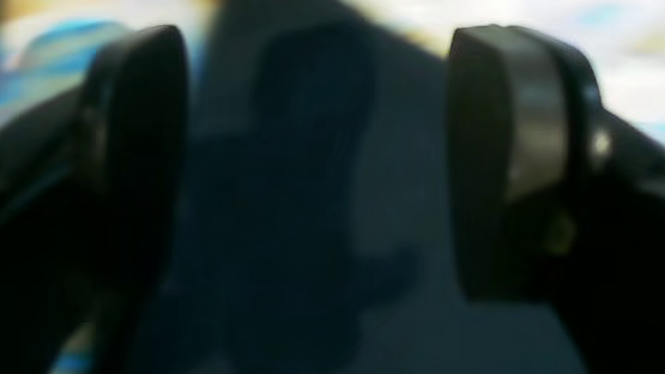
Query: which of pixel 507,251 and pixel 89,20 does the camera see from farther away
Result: That would be pixel 89,20.
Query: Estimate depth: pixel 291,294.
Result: 16.2 centimeters from the camera.
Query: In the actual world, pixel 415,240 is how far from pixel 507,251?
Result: Approximately 8.1 centimeters.
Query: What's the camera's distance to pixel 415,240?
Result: Roughly 16.8 centimeters.
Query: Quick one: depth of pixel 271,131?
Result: Around 15.4 centimeters.
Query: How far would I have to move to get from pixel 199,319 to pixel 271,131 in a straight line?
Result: Close to 4.7 centimeters.
